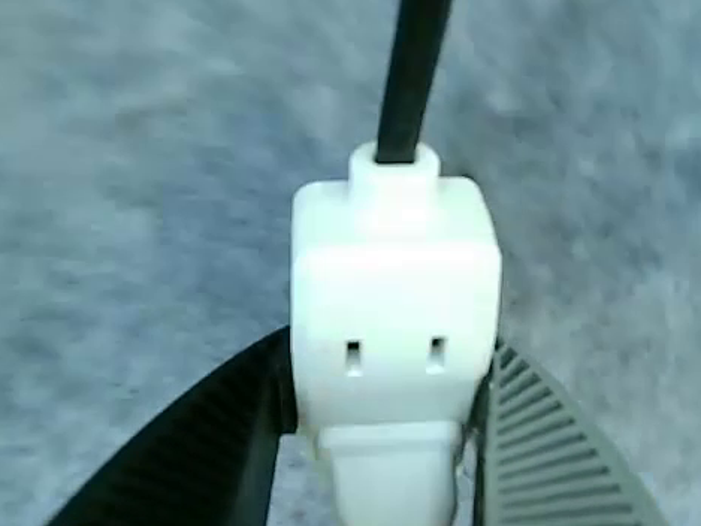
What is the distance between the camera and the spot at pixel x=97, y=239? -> 12.4 centimetres
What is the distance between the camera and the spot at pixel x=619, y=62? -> 11.1 centimetres
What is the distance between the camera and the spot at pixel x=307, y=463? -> 15.9 centimetres
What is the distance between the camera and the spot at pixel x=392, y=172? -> 9.7 centimetres
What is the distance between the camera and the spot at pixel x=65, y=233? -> 12.3 centimetres
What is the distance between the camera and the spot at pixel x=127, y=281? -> 12.9 centimetres
